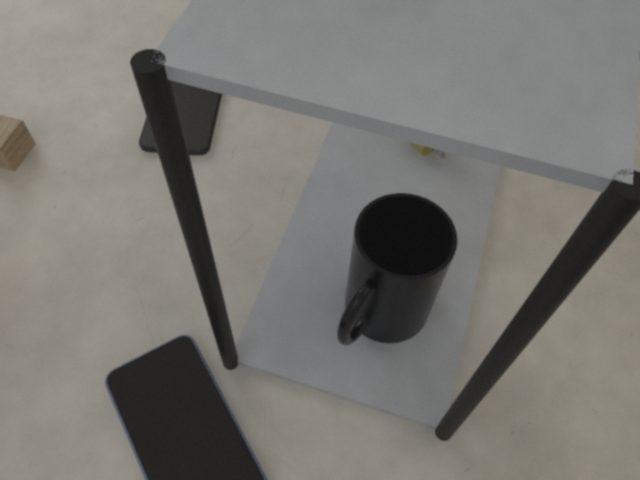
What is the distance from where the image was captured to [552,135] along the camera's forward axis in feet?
0.699

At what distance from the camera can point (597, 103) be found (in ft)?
0.729

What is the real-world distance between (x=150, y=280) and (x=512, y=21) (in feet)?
1.289

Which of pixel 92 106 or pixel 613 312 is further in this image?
pixel 92 106

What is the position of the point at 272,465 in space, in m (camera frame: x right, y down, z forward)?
(-0.036, 0.172, 0.454)

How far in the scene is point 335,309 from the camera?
0.518m

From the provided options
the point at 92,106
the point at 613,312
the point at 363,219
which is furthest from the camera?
the point at 92,106

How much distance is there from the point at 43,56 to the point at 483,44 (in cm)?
61.0

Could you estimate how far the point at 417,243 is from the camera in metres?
0.489

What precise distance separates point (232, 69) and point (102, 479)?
0.352 meters

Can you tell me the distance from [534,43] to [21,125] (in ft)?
1.705

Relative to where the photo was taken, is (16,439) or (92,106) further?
(92,106)

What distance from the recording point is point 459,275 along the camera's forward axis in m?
0.539

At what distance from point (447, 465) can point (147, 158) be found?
1.339 ft

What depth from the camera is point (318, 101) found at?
0.719 feet

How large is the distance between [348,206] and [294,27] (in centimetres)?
34.3

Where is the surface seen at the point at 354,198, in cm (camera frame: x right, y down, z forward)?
(3.4, -4.1, 58.3)

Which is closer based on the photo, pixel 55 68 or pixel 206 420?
pixel 206 420

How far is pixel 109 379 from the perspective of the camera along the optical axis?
0.478 metres

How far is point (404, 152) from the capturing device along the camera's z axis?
616mm

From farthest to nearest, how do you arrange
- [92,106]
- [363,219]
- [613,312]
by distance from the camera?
[92,106], [613,312], [363,219]

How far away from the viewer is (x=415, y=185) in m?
0.593

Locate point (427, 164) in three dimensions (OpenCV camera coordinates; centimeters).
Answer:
(11.0, -7.7, 60.9)
